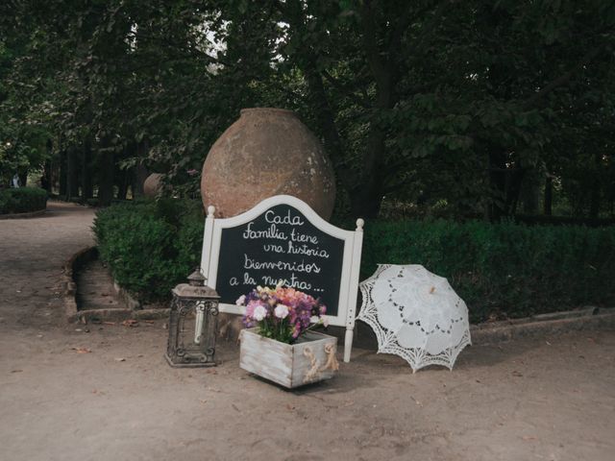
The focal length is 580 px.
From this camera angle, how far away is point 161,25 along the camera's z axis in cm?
888

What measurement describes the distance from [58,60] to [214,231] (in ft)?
18.0

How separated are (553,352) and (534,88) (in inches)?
212

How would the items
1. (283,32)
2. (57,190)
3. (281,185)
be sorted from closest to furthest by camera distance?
(281,185) → (283,32) → (57,190)

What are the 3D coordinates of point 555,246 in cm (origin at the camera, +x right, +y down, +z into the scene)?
(346, 22, 807)

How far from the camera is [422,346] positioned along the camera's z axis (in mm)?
5395

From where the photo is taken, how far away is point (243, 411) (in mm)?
4363

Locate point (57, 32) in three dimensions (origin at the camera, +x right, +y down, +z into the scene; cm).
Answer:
(-392, -311, 909)

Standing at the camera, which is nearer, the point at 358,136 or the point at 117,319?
the point at 117,319

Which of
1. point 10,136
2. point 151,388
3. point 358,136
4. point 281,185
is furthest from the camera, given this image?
point 10,136

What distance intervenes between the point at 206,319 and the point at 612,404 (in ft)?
12.0

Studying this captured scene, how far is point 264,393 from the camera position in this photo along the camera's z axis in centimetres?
480

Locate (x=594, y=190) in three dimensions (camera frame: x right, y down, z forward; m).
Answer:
(9.42, -1.31, 19.05)

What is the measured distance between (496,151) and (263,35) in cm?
667

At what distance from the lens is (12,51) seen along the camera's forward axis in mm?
25391

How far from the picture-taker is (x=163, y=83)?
350 inches

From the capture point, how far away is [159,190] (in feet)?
27.9

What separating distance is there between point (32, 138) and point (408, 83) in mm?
22025

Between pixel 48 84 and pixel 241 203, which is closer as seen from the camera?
pixel 241 203

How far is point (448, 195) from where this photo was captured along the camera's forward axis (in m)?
8.73

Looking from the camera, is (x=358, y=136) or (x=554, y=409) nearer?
(x=554, y=409)

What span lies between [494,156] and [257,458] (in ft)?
35.9

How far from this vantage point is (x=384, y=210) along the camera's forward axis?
691 inches
